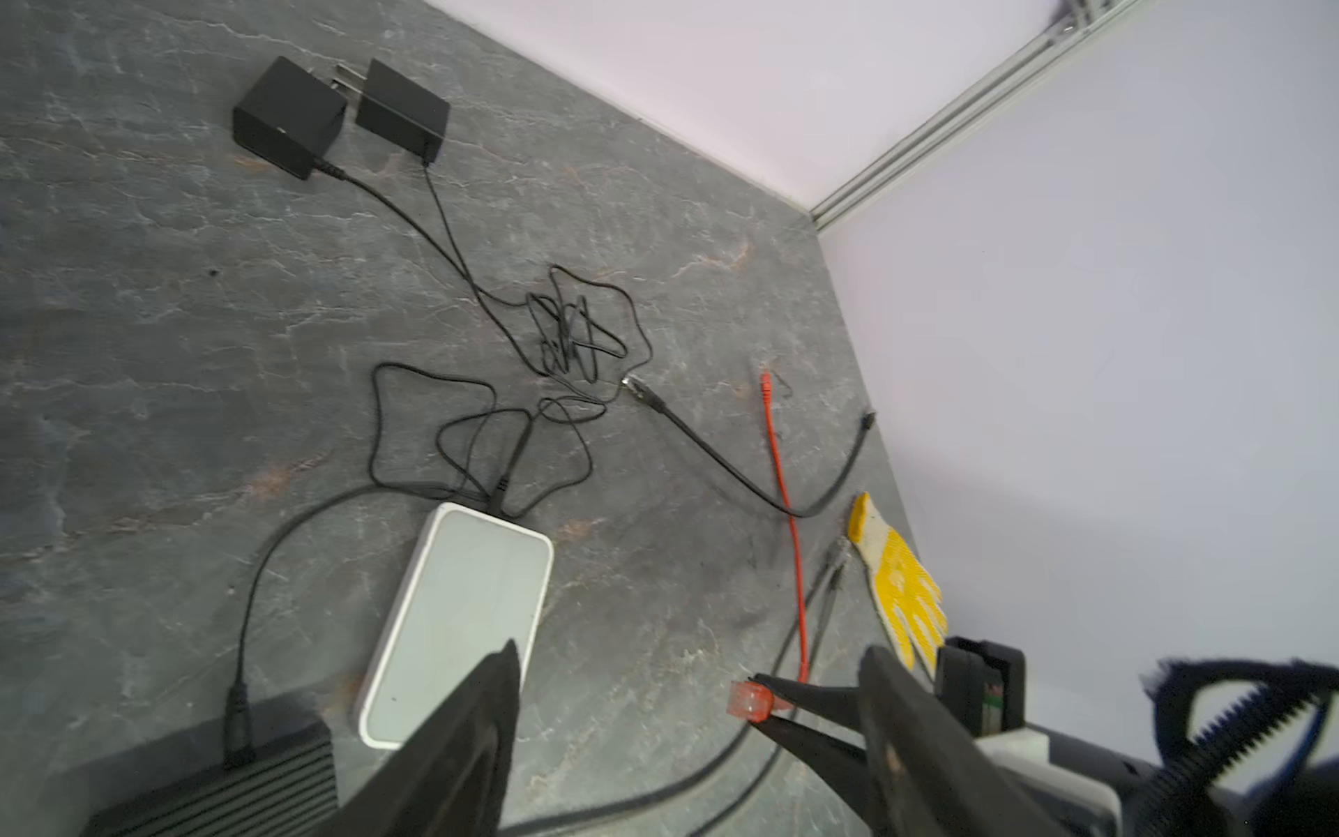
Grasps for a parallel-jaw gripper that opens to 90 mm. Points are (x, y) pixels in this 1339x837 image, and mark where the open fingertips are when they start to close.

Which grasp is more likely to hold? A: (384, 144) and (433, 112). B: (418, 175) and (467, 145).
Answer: A

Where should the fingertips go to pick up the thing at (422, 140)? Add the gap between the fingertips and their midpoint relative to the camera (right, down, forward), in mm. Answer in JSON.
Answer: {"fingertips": [[335, 84], [458, 156]], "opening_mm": 76, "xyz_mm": [-190, -185, 322]}

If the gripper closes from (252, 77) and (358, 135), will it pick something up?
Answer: Yes

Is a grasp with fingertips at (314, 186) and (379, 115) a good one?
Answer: No

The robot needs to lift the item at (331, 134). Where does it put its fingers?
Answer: [[217, 101], [358, 158]]

